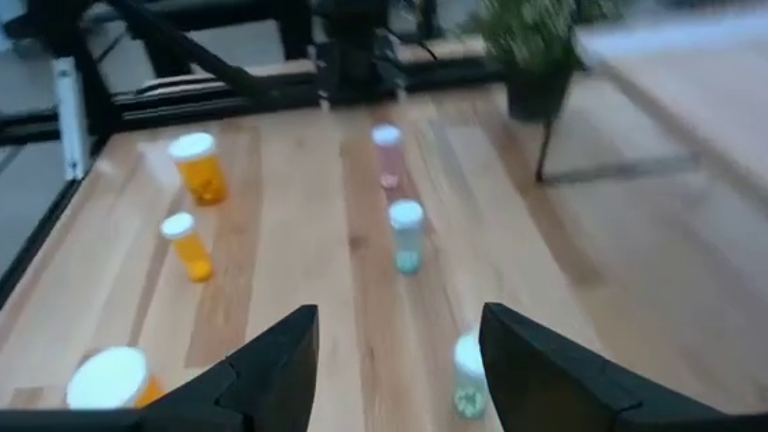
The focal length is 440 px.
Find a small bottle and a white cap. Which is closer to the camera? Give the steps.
Small bottle: pixel (177, 229), depth ≈ 36.0 cm
White cap: pixel (106, 386), depth ≈ 24.8 cm
Depths: 24.8 < 36.0
Closer to the camera: white cap
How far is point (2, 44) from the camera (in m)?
3.08
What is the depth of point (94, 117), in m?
0.59
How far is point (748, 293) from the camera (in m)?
0.33
